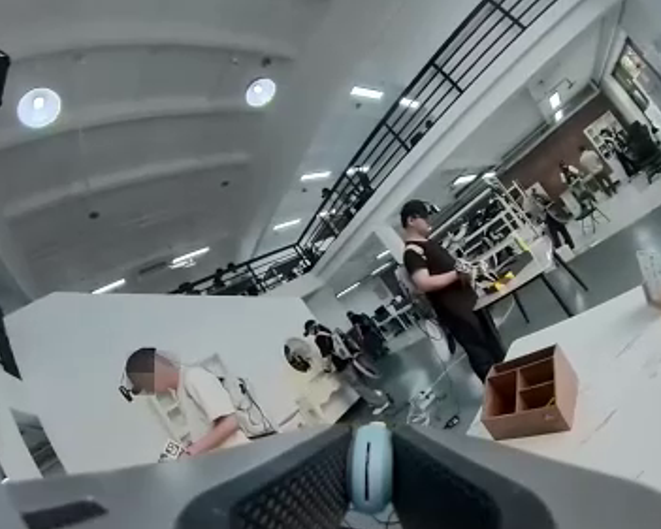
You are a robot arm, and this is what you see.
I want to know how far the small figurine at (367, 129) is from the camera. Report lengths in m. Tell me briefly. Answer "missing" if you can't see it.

missing

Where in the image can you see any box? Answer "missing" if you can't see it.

(530, 394)

